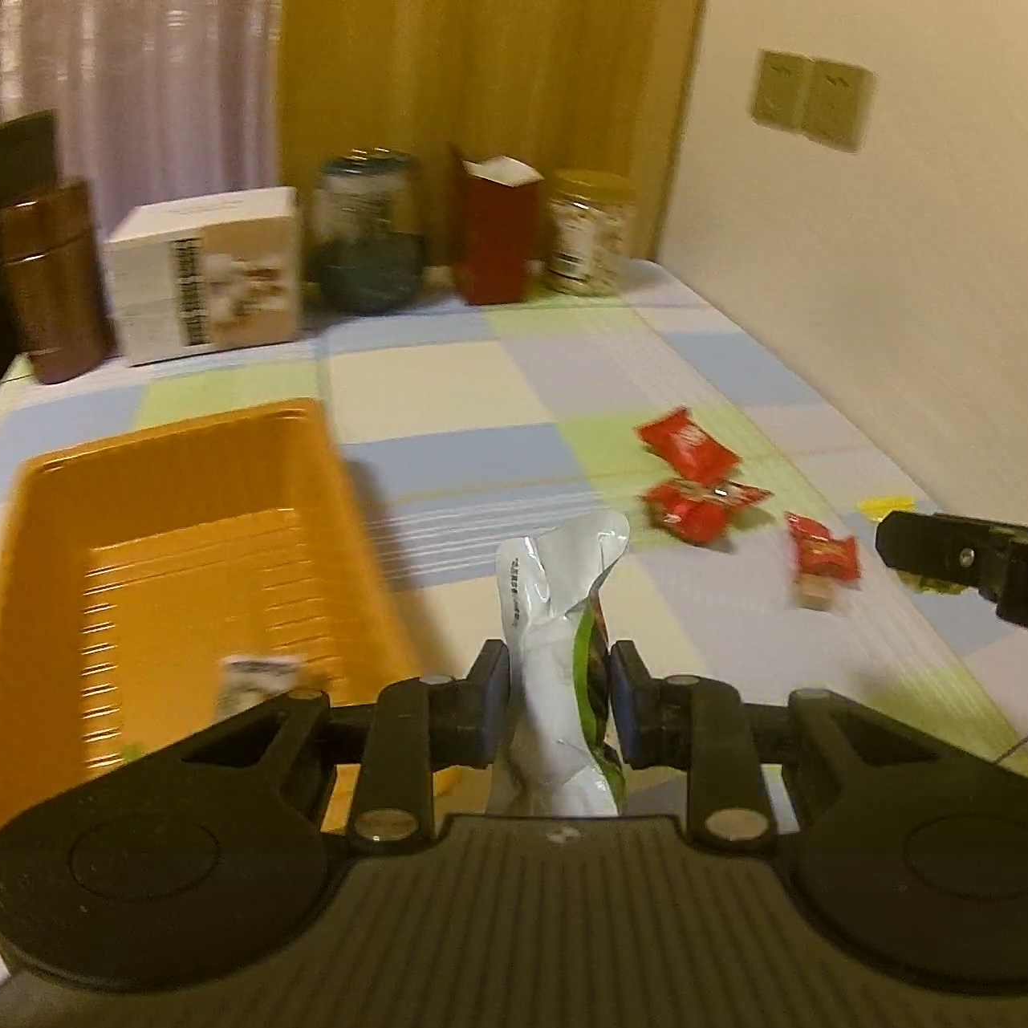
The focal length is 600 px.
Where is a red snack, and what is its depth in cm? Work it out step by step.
Pixel: (691, 512)
Edges: (704, 544), (707, 488)
Size in pixels = sqrt((707 - 704)^2 + (544 - 488)^2) = 56 px
Actual size: about 3.5 cm
Distance from the camera = focal length * actual size / size in pixels = 600 * 3.5 / 56 = 37.5 cm
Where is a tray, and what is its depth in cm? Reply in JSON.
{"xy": [160, 552], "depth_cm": 31.8}
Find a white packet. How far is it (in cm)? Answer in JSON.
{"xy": [553, 765], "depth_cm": 11.7}
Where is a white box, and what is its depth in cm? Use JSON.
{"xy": [205, 273], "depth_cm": 44.7}
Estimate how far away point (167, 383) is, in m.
0.455
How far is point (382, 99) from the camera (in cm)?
52.9
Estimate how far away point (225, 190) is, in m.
1.113
